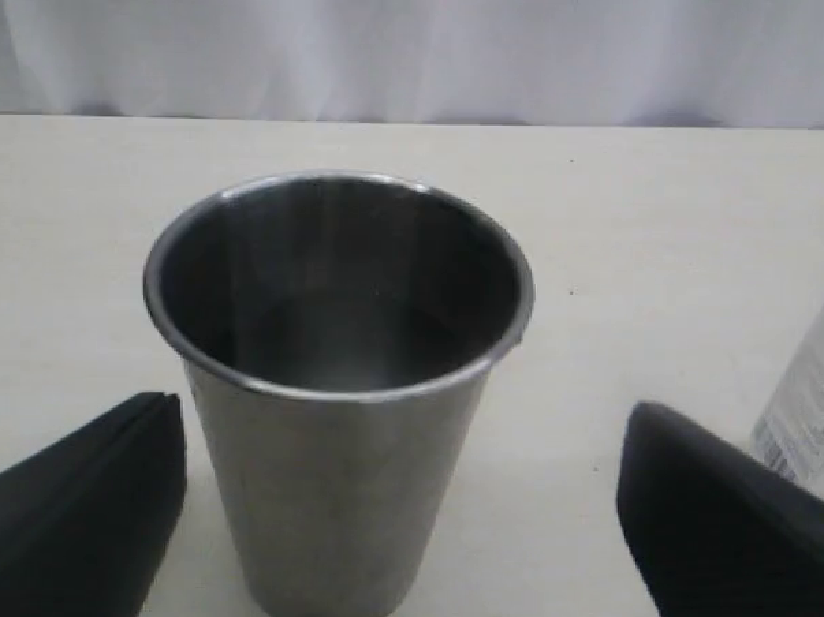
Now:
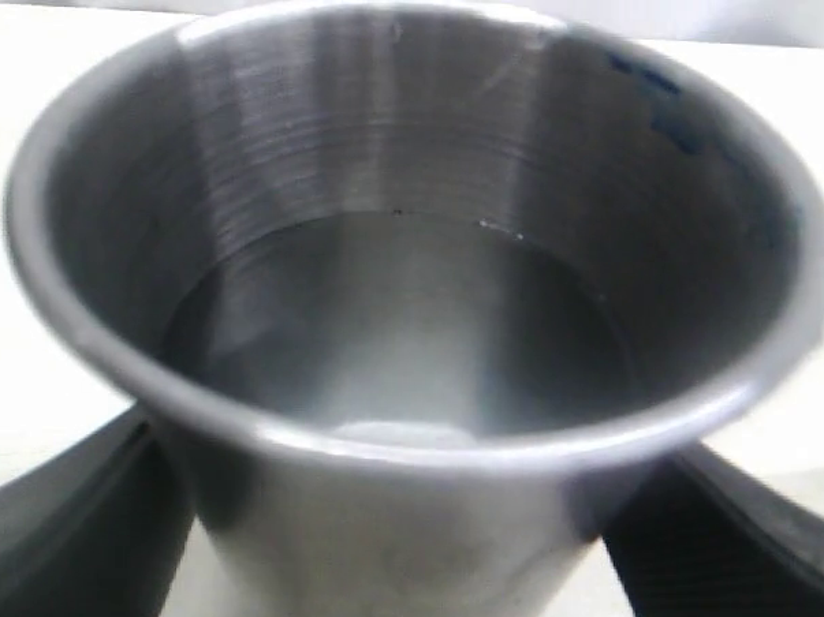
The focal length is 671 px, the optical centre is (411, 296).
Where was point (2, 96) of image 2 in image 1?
[75, 191]
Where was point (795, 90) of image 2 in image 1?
[712, 165]
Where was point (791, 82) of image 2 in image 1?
[709, 158]
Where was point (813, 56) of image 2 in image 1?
[732, 134]
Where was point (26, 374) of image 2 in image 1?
[110, 394]
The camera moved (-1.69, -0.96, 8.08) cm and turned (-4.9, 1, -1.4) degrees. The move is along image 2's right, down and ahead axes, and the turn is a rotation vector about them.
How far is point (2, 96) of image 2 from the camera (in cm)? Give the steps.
Same point in image 1: (75, 191)
Lens distortion: small
Corrected for the turn = (75, 191) rotated by (4.9, -1, 1.4) degrees = (57, 121)
Disparity in x = 57 - 2 = 55 px
Pixels from centre = 57 - 411 = -354 px
Depth = (focal length · move right - pixels from centre · move ahead) / disparity = (671 · (-1.69) - (-354) · 8.08) / 55 = (-1133.99 - (-2860.32)) / 55 = 1726.33 / 55 = 31.4 cm
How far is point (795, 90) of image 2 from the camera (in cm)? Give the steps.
Same point in image 1: (712, 165)
Lens distortion: small
Corrected for the turn = (712, 165) rotated by (4.9, -1, 1.4) degrees = (708, 113)
Disparity in x = 708 - 795 = -87 px
Pixels from centre = 708 - 411 = 297 px
Depth = (focal length · move right - pixels from centre · move ahead) / disparity = (671 · (-1.69) - 297 · 8.08) / (-87) = (-1133.99 - 2399.76) / (-87) = -3533.75 / (-87) = 40.6 cm
